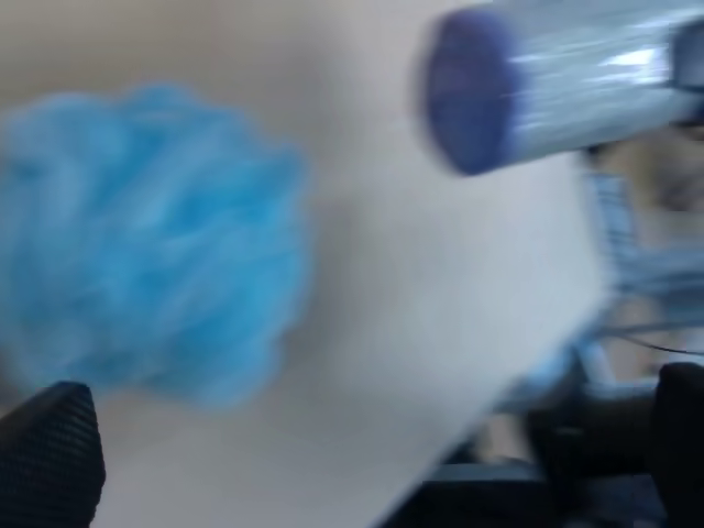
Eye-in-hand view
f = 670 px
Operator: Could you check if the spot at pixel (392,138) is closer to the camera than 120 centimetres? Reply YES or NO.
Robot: YES
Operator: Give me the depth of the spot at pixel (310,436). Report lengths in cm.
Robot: 41.2 centimetres
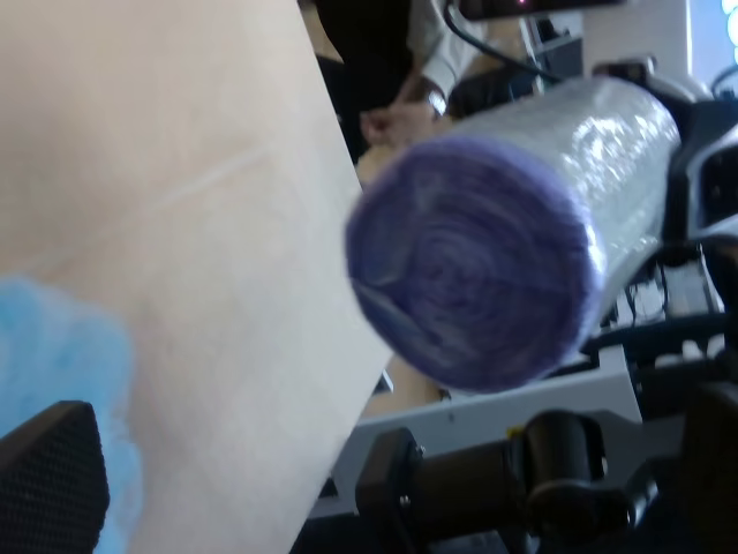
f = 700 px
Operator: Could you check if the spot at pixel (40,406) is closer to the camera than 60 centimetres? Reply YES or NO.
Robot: YES
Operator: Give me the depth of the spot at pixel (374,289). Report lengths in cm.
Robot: 17.4 centimetres
